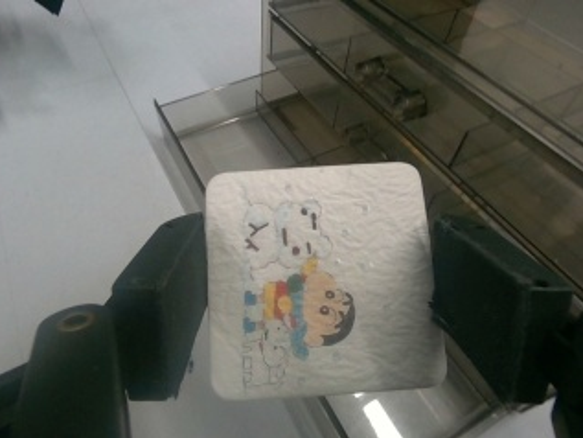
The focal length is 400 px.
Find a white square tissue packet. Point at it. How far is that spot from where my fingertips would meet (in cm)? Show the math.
Where the fingertips would meet: at (316, 243), depth ≈ 11.2 cm
White square tissue packet: at (324, 330), depth ≈ 8.5 cm
Forward = object depth − fingertip depth = 8.5 − 11.2 = -2.7 cm
Right of the fingertips ≈ 0.0 cm
Down from the fingertips ≈ 1.7 cm
Total distance = √(forward² + right² + down²) = √((-2.7)² + 0.0² + 1.7²) = 3.2 cm
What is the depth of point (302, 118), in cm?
24.1
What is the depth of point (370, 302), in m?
0.086
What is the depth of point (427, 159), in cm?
16.1
